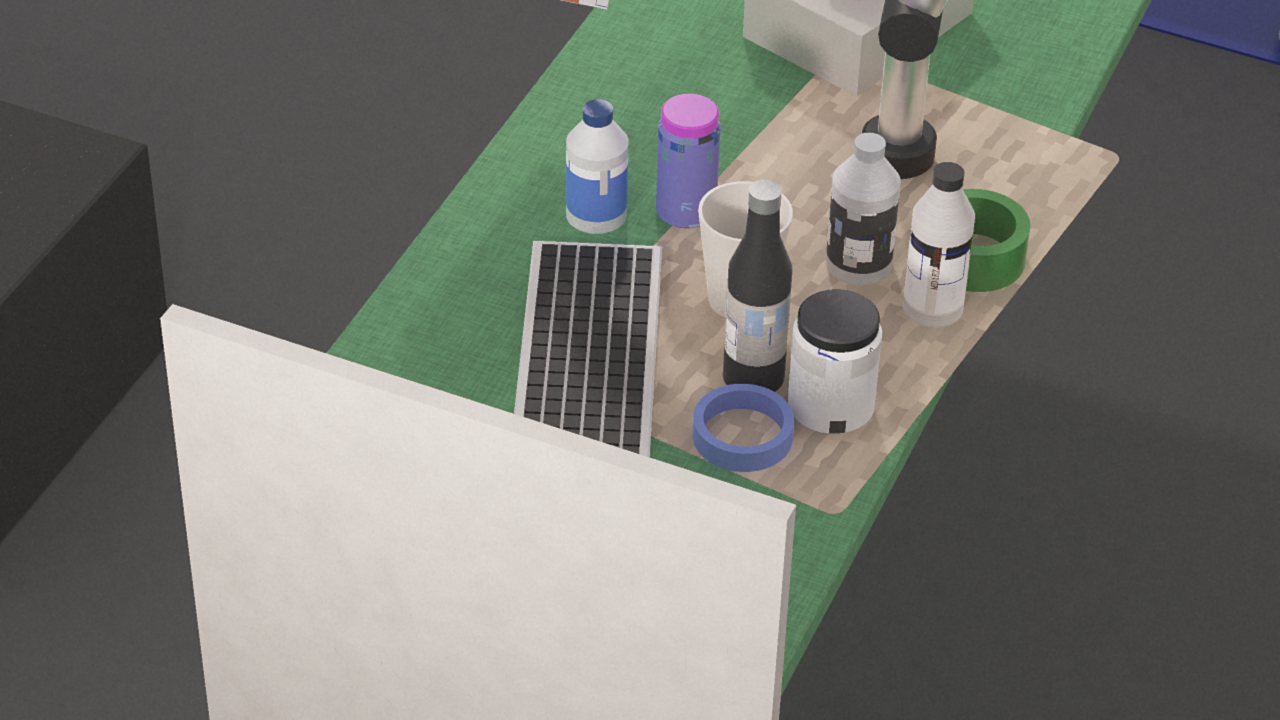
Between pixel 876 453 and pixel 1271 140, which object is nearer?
pixel 876 453

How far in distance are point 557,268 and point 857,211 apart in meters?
0.304

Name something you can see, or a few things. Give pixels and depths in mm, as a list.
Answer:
- keyboard (591, 341): 2812 mm

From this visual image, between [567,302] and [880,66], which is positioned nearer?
[567,302]

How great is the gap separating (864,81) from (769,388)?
493 mm

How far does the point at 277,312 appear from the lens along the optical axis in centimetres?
409.8

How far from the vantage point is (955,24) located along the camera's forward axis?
10.607 feet

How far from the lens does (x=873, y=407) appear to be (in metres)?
2.755

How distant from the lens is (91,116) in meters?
4.418

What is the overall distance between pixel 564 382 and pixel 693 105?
1.078 ft

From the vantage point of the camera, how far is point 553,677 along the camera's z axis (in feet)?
8.448

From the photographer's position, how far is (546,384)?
2.770 m

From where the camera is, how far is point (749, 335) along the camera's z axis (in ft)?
8.962

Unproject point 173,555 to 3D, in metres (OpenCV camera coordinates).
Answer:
(-0.601, 0.252, 3.748)

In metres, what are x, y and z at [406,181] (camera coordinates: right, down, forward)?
(-0.347, -0.265, 4.319)

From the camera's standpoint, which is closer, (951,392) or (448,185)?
(951,392)

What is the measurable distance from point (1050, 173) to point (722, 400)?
0.511m

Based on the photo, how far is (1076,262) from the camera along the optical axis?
13.822ft
